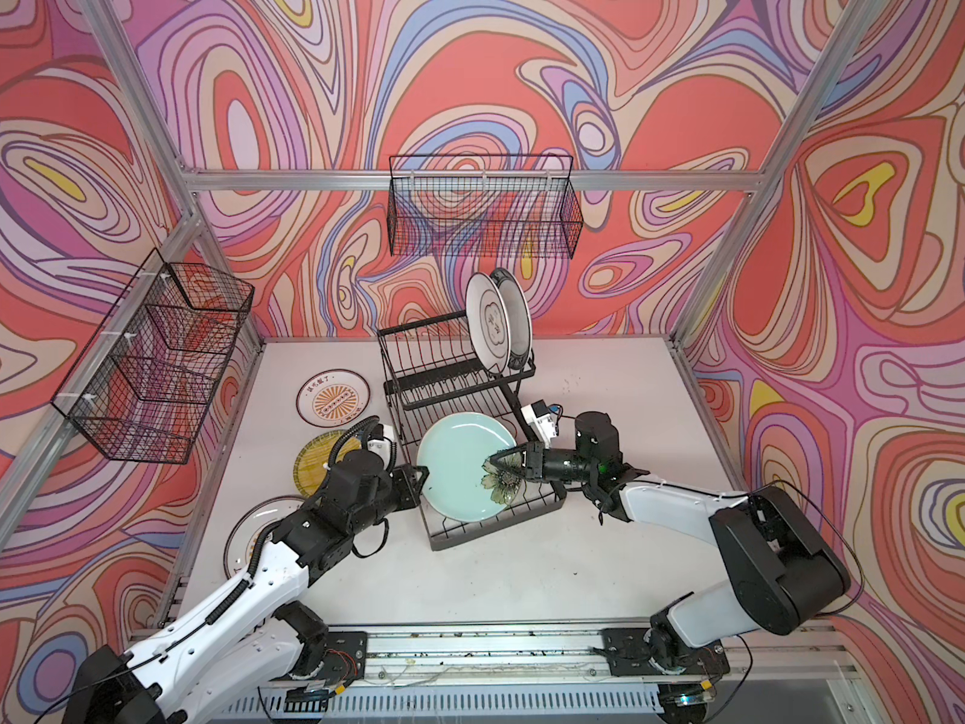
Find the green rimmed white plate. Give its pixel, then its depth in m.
(503, 278), 0.860 m
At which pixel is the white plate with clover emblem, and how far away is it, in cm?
(488, 318), 87.5 cm
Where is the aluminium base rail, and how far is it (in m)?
(520, 674), 0.744 m
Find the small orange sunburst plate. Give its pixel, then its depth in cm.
(330, 398), 109.6 cm
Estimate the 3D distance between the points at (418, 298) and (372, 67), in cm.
51.4
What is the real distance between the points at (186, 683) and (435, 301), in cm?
93.6
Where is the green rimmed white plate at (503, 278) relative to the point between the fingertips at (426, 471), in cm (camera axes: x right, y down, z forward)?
14.8, -36.2, 7.2
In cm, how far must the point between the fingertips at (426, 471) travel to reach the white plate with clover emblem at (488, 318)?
32.1
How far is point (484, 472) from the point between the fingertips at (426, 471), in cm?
10.9
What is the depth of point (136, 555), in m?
0.796
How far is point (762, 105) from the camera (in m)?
0.826
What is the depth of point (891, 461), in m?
0.665
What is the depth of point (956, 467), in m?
0.574
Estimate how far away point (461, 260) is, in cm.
109.7
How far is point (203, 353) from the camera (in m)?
0.850
